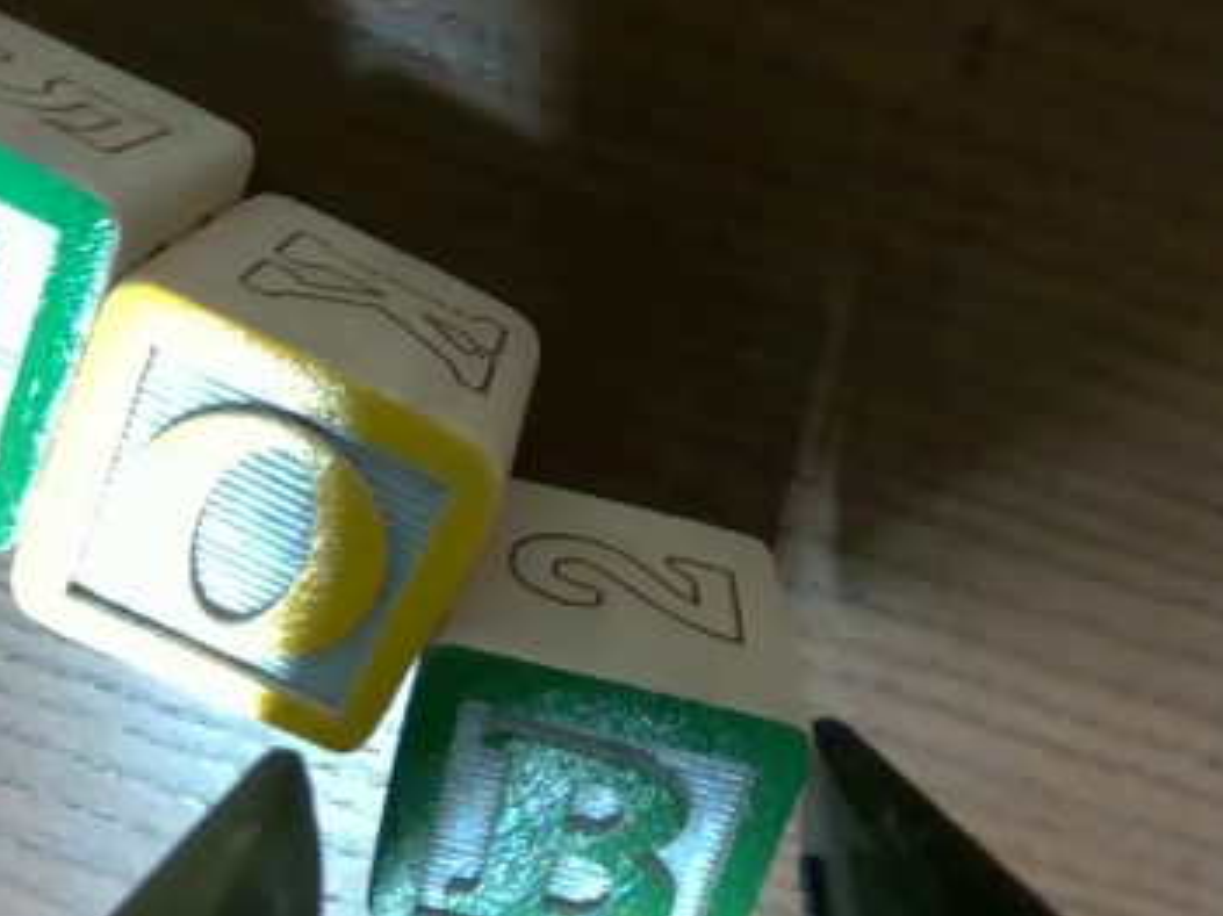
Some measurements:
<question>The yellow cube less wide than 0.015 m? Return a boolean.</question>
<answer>False</answer>
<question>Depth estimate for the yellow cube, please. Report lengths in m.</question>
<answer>0.079 m.</answer>
